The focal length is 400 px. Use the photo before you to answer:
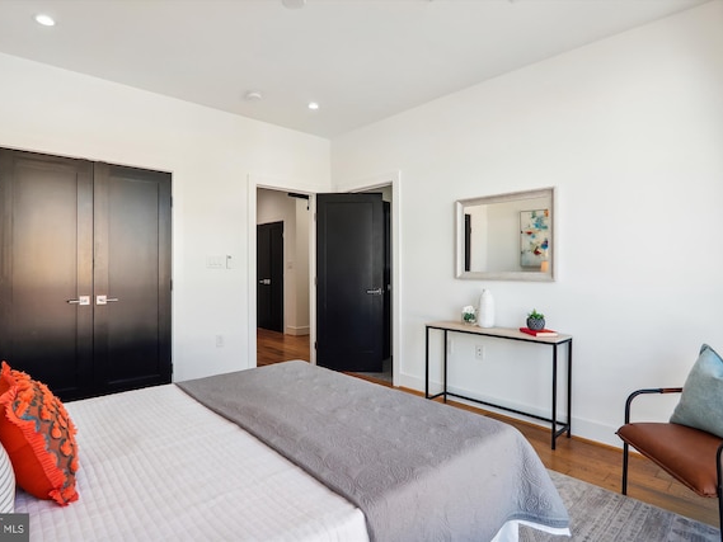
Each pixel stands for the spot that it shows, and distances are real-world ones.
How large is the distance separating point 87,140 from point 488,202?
3.38 meters

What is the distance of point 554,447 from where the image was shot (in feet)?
9.01

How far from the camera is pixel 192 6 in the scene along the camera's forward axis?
235 centimetres

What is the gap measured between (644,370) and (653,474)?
622 mm

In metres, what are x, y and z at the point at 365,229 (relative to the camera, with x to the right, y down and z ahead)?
(0.04, -0.48, 4.54)

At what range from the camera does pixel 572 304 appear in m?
2.97

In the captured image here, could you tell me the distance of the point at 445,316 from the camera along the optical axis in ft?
12.3

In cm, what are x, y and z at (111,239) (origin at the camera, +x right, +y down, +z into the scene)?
(-214, -27, 332)

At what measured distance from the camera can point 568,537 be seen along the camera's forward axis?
1.81 metres

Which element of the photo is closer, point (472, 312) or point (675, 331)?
point (675, 331)

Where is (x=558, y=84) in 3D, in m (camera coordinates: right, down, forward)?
(1.48, -1.41, 3.04)

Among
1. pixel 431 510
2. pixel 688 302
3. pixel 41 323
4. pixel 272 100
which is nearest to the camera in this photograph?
pixel 431 510

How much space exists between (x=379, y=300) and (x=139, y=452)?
335 cm

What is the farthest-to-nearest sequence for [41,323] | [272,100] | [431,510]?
[272,100] → [41,323] → [431,510]

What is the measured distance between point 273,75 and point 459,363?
2.97 metres

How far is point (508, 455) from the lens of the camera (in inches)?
59.3

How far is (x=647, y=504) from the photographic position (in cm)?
209

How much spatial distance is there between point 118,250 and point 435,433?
3.11 metres

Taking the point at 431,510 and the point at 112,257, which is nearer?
the point at 431,510

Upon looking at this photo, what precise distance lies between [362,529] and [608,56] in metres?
3.26

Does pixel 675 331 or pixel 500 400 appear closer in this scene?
pixel 675 331

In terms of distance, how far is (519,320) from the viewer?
3246 mm

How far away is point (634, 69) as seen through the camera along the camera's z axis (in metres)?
2.69
